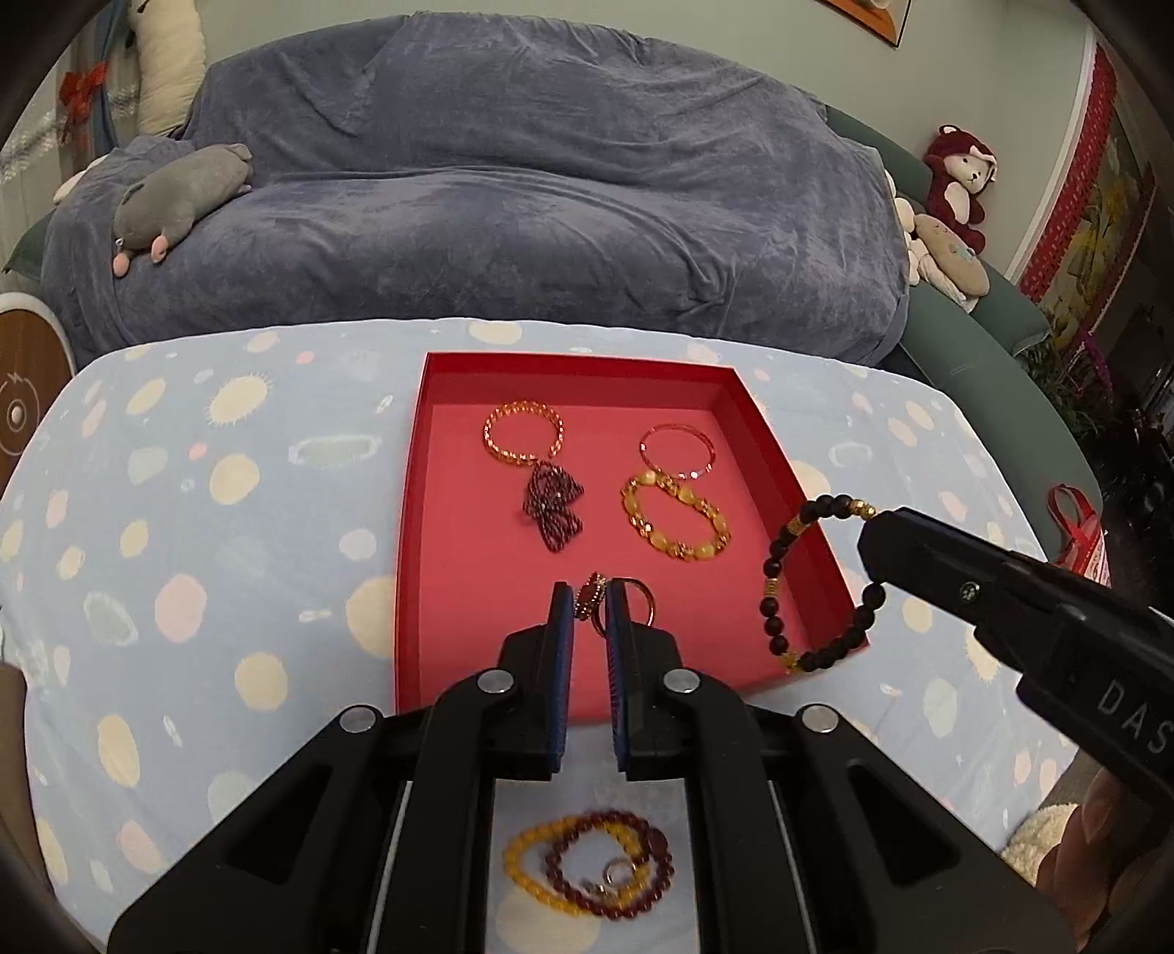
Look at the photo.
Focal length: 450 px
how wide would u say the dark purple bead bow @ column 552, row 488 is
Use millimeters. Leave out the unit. 45
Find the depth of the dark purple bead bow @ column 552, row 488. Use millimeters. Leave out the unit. 291
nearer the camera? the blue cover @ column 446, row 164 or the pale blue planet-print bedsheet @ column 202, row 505 pale blue planet-print bedsheet
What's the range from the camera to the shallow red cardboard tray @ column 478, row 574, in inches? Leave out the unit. 10
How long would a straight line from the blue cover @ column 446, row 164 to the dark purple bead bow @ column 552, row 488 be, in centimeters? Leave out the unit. 104
